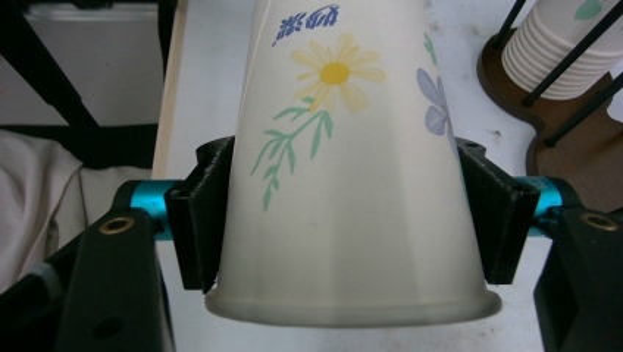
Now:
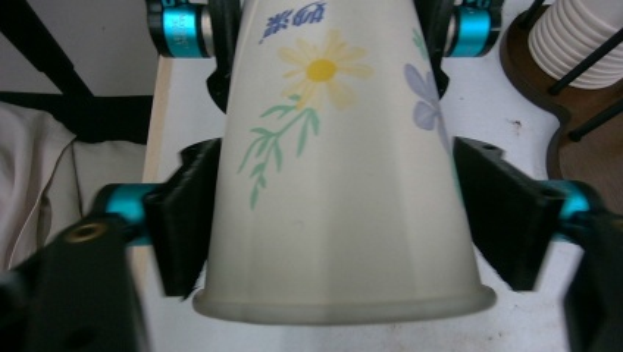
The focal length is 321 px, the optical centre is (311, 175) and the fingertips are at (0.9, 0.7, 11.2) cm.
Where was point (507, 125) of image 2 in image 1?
[488, 135]
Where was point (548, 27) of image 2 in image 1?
[517, 46]
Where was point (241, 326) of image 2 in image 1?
[251, 327]
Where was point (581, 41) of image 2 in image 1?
[546, 57]
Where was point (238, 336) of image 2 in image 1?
[246, 338]
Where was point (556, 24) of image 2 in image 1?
[523, 43]
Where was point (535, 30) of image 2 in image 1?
[507, 49]
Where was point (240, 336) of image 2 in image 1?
[247, 338]
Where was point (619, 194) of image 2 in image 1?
[593, 193]
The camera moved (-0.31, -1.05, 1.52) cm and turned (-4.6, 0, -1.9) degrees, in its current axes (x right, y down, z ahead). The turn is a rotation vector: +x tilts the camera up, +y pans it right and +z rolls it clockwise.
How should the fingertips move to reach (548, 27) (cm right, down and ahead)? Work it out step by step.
Match in image 1: (517, 46)
Lens distortion: small
With the camera's turn undone = (517, 46) rotated by (4.6, 0, 1.9) degrees = (529, 22)
Parallax in x = 529 - 548 = -19 px
Pixels from centre = 529 - 311 = 218 px
Depth = (focal length · move right - pixels from centre · move ahead) / parallax = (321 · (-0.31) - 218 · 1.52) / (-19) = (-99.51 - 331.36) / (-19) = -430.87 / (-19) = 22.7 cm
Right of the camera ≈ 17.0 cm
Down from the camera ≈ -10.6 cm
Offset = (right, down, depth) - fingertips = (17.0, -10.6, 22.7) - (0.9, 0.7, 11.2) = (16.1, -11.3, 11.5) cm
Would closing now pinch that exact spot? no
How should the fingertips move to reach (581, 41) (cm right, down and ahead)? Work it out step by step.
Match in image 1: (546, 57)
Lens distortion: small
With the camera's turn undone = (546, 57) rotated by (4.6, 0, 1.9) degrees = (558, 35)
Parallax in x = 558 - 581 = -23 px
Pixels from centre = 558 - 311 = 247 px
Depth = (focal length · move right - pixels from centre · move ahead) / parallax = (321 · (-0.31) - 247 · 1.52) / (-23) = (-99.51 - 375.44) / (-23) = -474.95 / (-23) = 20.6 cm
Right of the camera ≈ 17.5 cm
Down from the camera ≈ -8.7 cm
Offset = (right, down, depth) - fingertips = (17.5, -8.7, 20.6) - (0.9, 0.7, 11.2) = (16.6, -9.4, 9.4) cm
Would closing now pinch that exact spot? no
